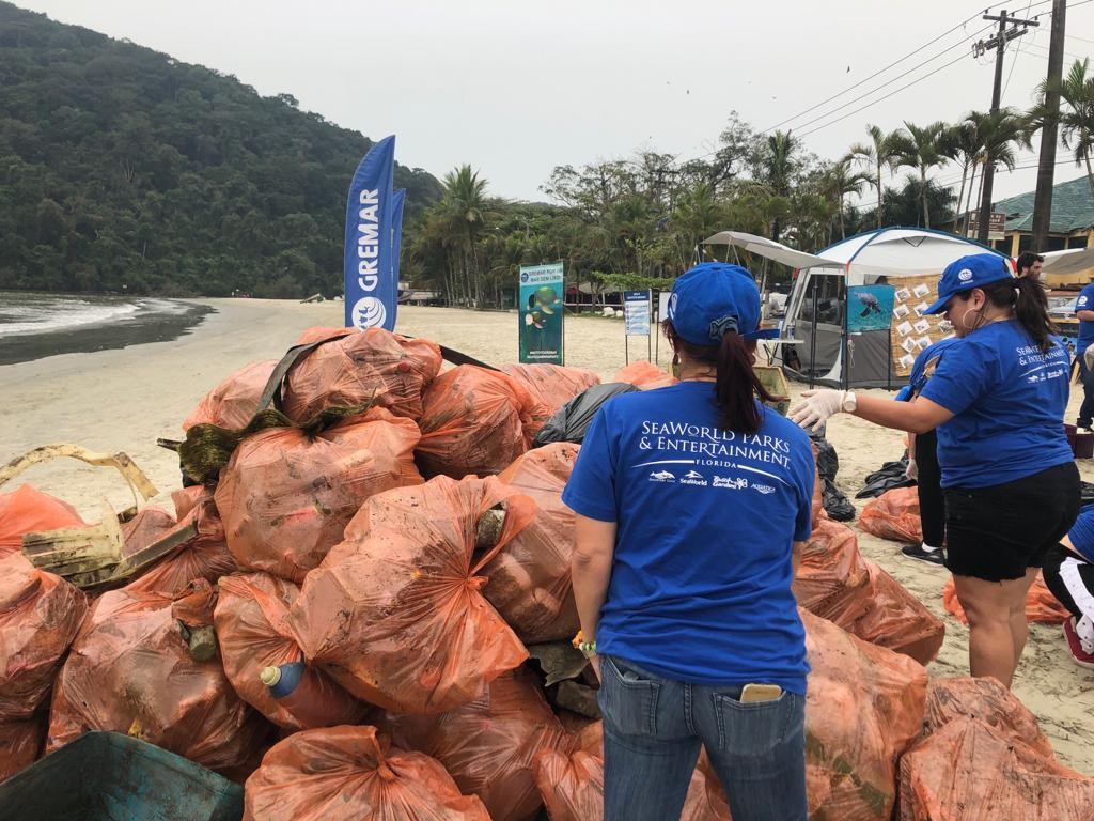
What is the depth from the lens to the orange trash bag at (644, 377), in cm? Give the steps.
Opposite edges: (622, 368), (672, 384)
Actual size parallel to the image plane ≈ 30.7 cm
Size in pixels = √((672 − 622)² + (384 − 368)²) = 52 px
Focal length ≈ 720 px
Distance from the camera = focal length × actual size ÷ size in pixels = 720 × 30.7 ÷ 52 = 425.1 cm
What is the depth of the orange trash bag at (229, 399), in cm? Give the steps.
Opposite edges: (185, 431), (259, 362)
Actual size parallel to the image plane ≈ 42.0 cm
Size in pixels = √((259 − 185)² + (431 − 362)²) = 101 px
Distance from the camera = focal length × actual size ÷ size in pixels = 720 × 42.0 ÷ 101 = 299.4 cm
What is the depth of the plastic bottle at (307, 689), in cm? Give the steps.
Opposite edges: (270, 664), (350, 723)
Actual size parallel to the image plane ≈ 24.8 cm
Size in pixels = √((350 − 270)² + (723 − 664)²) = 99 px
Distance from the camera = focal length × actual size ÷ size in pixels = 720 × 24.8 ÷ 99 = 180.4 cm
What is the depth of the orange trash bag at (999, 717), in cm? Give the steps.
Opposite edges: (922, 724), (1052, 748)
Actual size parallel to the image plane ≈ 37.1 cm
Size in pixels = √((1052 − 922)² + (748 − 724)²) = 132 px
Distance from the camera = focal length × actual size ÷ size in pixels = 720 × 37.1 ÷ 132 = 202.4 cm
